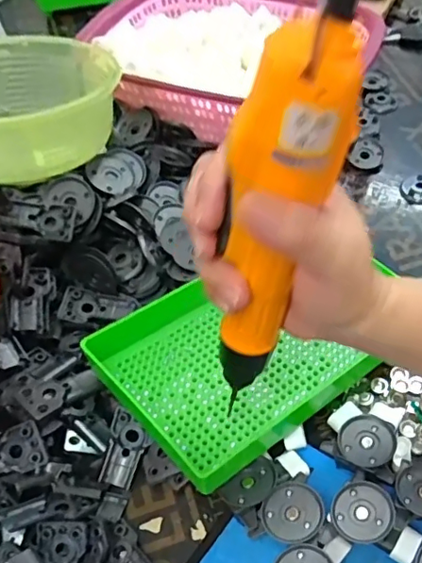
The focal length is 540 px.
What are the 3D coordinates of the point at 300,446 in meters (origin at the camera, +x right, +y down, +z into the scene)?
(0.067, 0.125, 0.390)

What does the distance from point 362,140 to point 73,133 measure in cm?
30.0

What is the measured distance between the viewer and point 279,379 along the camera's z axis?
0.419 m

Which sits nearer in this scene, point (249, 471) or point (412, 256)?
point (249, 471)

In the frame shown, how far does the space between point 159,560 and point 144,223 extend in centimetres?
29.1

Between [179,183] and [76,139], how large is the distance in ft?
0.314

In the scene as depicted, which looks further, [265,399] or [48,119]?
[48,119]

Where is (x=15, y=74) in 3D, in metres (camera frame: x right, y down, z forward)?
(-0.177, -0.185, 0.619)

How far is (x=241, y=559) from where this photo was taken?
347 mm

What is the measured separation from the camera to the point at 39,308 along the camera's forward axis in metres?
0.473

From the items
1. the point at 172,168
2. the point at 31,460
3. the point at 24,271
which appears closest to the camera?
the point at 31,460

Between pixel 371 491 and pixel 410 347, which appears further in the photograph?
pixel 371 491

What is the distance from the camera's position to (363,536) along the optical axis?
32.2 centimetres

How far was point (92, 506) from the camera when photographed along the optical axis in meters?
0.382

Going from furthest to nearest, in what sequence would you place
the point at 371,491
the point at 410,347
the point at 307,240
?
the point at 371,491
the point at 410,347
the point at 307,240

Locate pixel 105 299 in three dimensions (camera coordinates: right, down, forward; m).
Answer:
(-0.087, 0.021, 0.496)

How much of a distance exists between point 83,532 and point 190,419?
0.107 m

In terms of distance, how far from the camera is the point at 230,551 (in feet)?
1.154

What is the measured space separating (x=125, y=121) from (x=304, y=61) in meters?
0.470

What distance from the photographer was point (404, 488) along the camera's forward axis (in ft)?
1.100

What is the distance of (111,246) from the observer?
1.743 ft

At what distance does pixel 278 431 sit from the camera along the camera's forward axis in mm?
390

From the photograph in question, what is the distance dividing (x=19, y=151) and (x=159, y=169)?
0.408 ft
